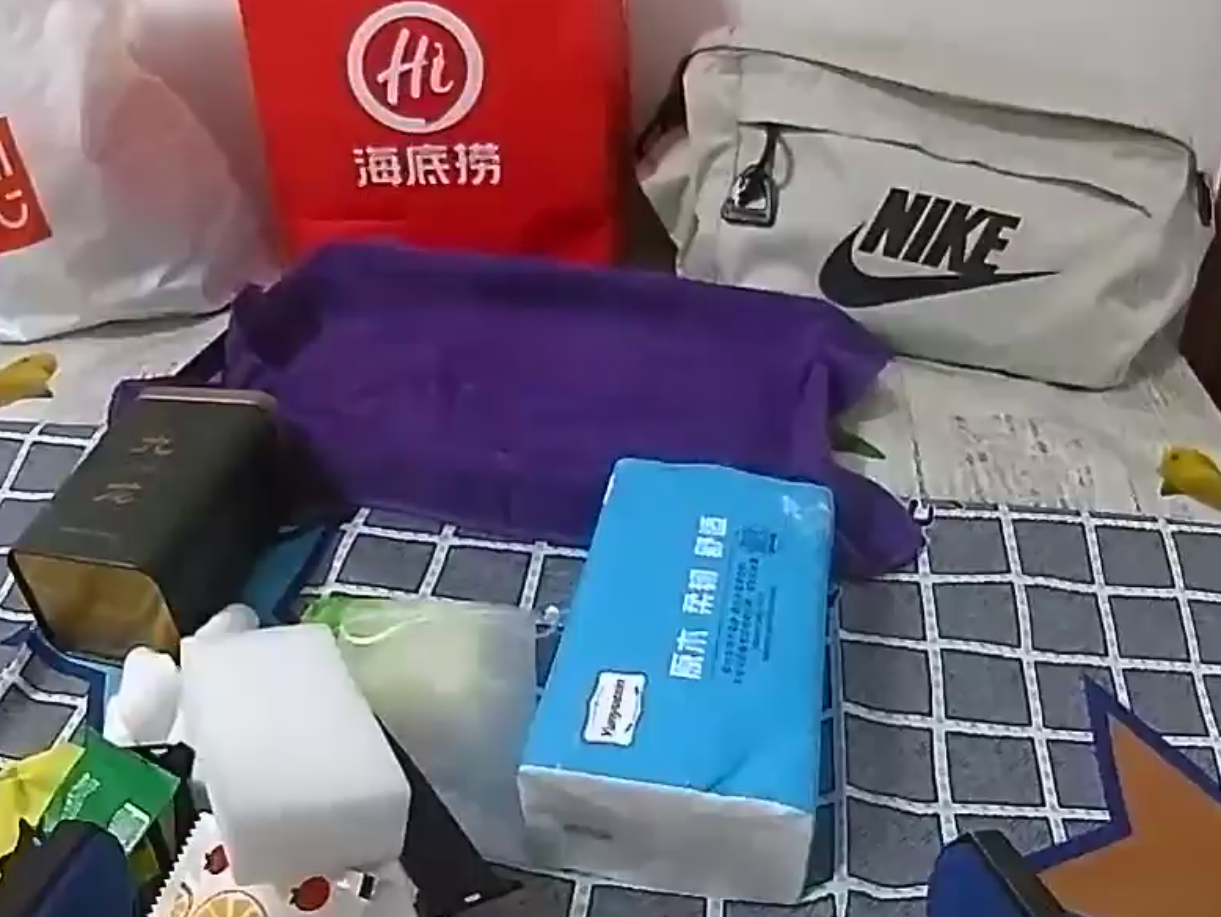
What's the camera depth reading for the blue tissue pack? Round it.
Approximately 27cm
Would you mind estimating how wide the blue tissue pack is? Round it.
Approximately 8cm
